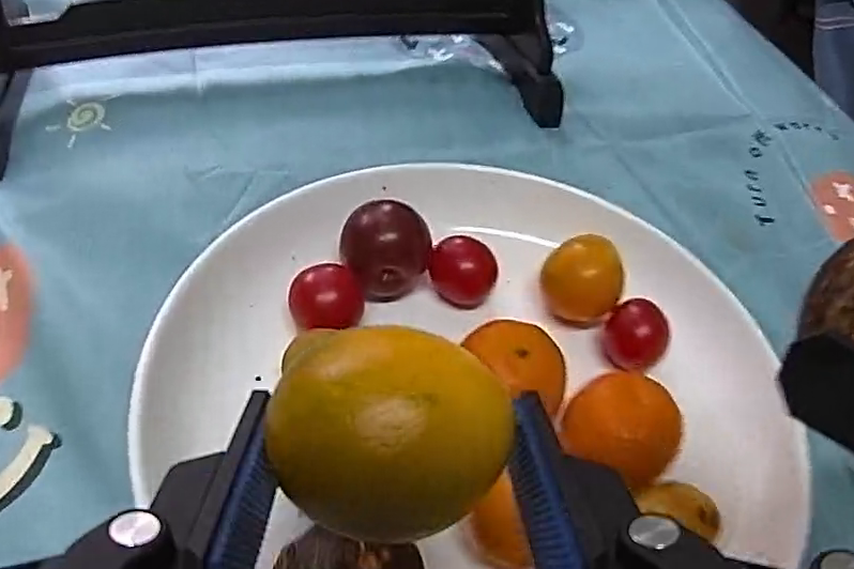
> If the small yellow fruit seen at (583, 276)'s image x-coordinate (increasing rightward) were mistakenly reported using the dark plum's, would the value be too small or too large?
too small
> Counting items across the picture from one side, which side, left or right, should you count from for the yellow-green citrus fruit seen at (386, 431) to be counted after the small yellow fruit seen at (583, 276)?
right
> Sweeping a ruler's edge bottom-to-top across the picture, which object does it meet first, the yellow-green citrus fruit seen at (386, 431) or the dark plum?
the yellow-green citrus fruit
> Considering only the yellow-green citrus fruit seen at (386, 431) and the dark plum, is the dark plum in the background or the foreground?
the background
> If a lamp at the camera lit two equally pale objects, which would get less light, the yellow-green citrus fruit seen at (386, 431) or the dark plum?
the dark plum
